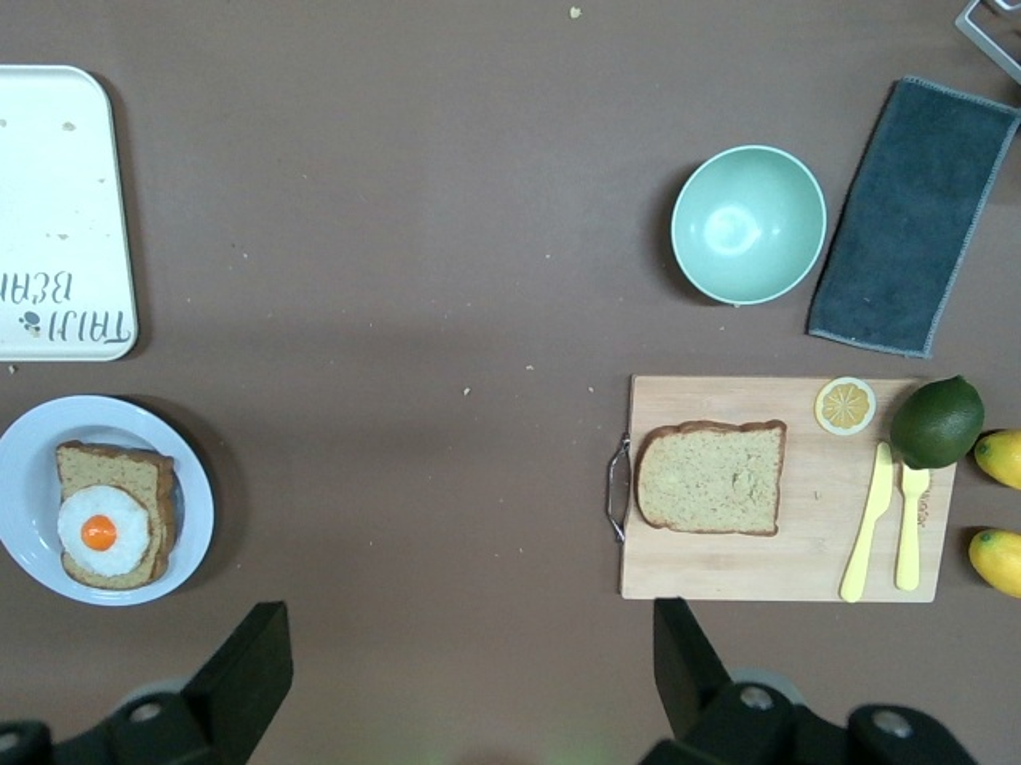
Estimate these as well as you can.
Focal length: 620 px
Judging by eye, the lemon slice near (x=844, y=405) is 23.6 inches from the camera.
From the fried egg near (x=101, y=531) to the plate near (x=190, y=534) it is 3.1 inches.
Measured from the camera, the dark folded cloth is 22.5 inches away.
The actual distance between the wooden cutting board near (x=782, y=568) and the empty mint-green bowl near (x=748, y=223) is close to 13.8 inches.
